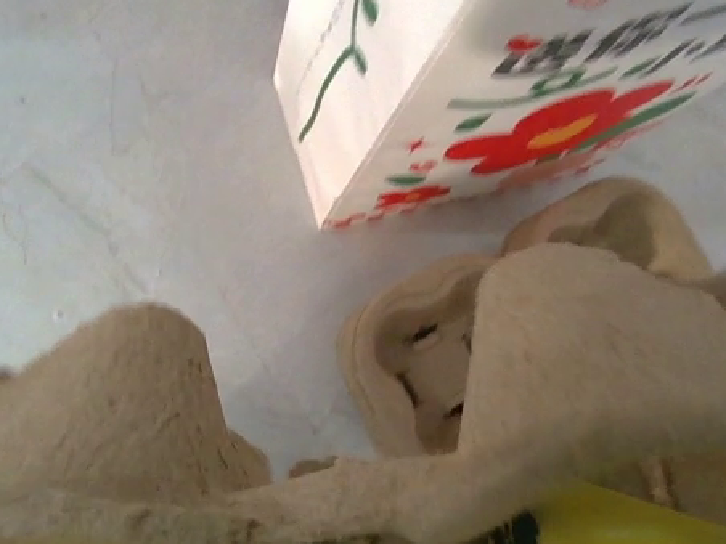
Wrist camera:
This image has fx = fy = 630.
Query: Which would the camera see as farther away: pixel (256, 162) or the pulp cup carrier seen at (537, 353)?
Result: Pixel (256, 162).
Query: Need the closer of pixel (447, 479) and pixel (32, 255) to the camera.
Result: Pixel (447, 479).
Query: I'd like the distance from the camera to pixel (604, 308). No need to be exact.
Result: 83 millimeters.
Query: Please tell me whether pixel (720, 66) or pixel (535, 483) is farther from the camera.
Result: Pixel (720, 66).
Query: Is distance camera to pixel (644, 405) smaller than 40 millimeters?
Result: No.
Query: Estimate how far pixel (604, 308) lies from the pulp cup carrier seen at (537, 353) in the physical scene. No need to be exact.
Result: 13 millimeters.
